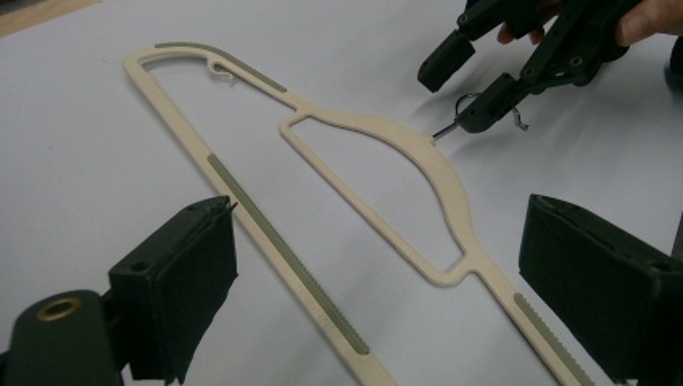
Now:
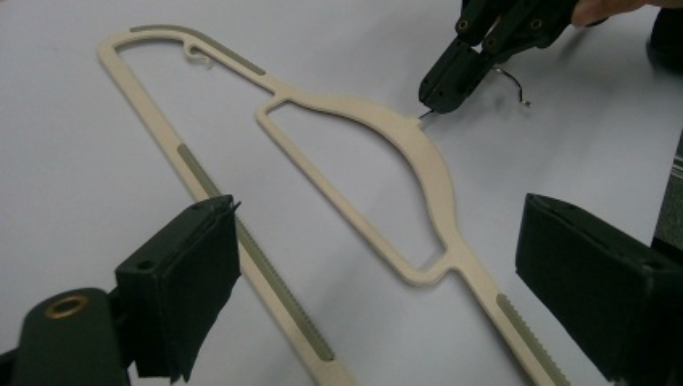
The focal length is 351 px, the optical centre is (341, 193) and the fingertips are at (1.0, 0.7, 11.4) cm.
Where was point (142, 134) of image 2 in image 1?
[172, 144]
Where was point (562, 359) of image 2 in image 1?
[581, 358]
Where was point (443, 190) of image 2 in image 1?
[460, 199]
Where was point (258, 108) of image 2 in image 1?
[281, 122]
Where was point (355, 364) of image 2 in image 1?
[386, 356]
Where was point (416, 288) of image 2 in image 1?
[441, 288]
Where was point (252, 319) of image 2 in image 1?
[278, 306]
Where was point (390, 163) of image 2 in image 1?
[407, 174]
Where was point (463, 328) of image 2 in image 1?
[486, 325]
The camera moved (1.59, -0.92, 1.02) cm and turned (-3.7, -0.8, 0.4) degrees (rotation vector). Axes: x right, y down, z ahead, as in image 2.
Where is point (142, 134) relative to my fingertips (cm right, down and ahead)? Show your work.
In image 1: (172, 144)
Lens distortion: small
With the camera's turn undone = (172, 144) rotated by (3.7, 0.8, -0.4) degrees = (176, 122)
Disparity in x = 176 - 142 = 34 px
Pixels from centre = 176 - 341 = -165 px
Depth = (focal length * move right - pixels from centre * move ahead) / disparity = (351 * 1.59 - (-165) * 1.02) / 34 = (558.09 - (-168.3)) / 34 = 726.39 / 34 = 21.4 cm
Right of the camera ≈ -12.3 cm
Down from the camera ≈ -3.6 cm
Offset = (right, down, depth) - fingertips = (-12.3, -3.6, 21.4) - (1.0, 0.7, 11.4) = (-13.3, -4.3, 10.0) cm
Is that point where the fingertips would close? no
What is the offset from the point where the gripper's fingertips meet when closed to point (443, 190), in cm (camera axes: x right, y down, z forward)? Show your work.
In image 1: (460, 199)
Lens distortion: small
With the camera's turn undone = (460, 199) rotated by (3.7, 0.8, -0.4) degrees = (466, 175)
Disparity in x = 466 - 443 = 23 px
Pixels from centre = 466 - 341 = 125 px
Depth = (focal length * move right - pixels from centre * move ahead) / disparity = (351 * 1.59 - 125 * 1.02) / 23 = (558.09 - 127.5) / 23 = 430.59 / 23 = 18.7 cm
Right of the camera = (x - centre x) * depth / focal length = (443 - 341) * 18.7 / 351 = 5.4 cm
Down from the camera = (y - centre y) * depth / focal length = (190 - 193) * 18.7 / 351 = -0.2 cm
Offset = (right, down, depth) - fingertips = (5.4, -0.2, 18.7) - (1.0, 0.7, 11.4) = (4.4, -0.9, 7.3) cm
Is that point where the fingertips would close? no
